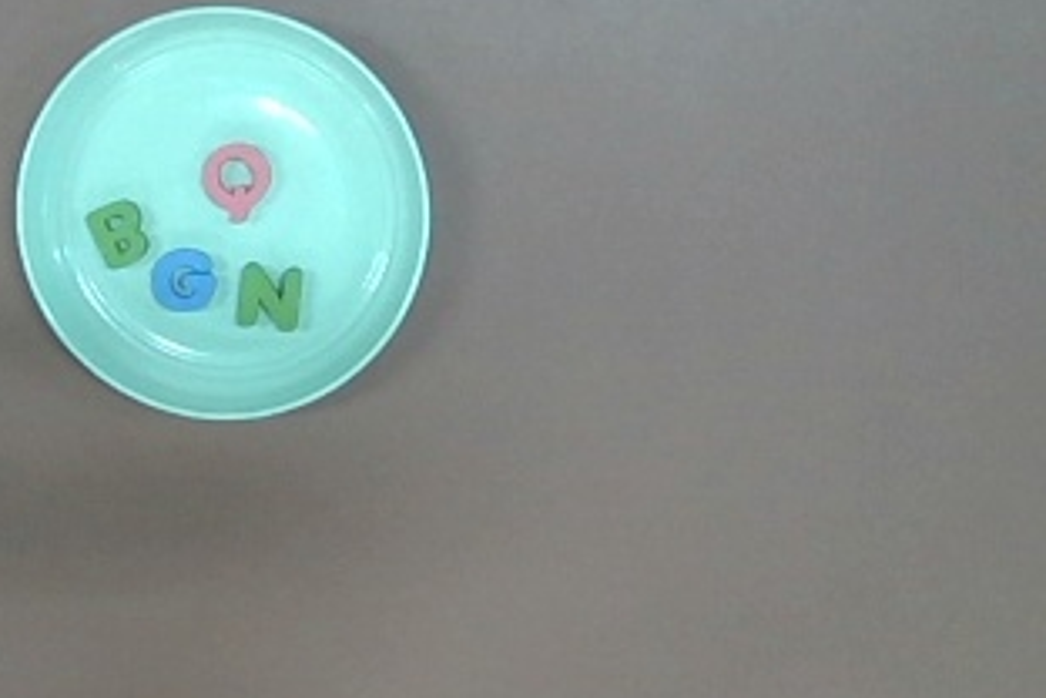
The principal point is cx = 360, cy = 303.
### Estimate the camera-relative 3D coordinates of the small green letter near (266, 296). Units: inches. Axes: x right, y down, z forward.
(-1.8, -0.1, 25.5)

